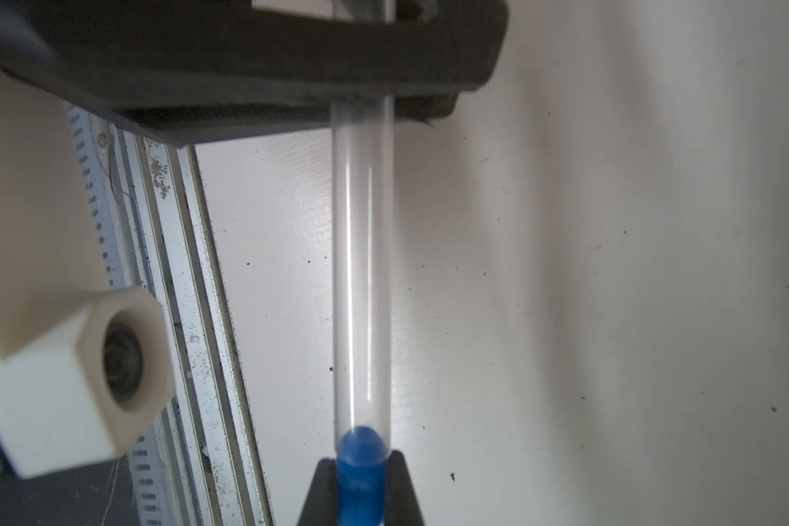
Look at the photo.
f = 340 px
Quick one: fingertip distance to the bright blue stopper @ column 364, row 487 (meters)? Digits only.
0.012
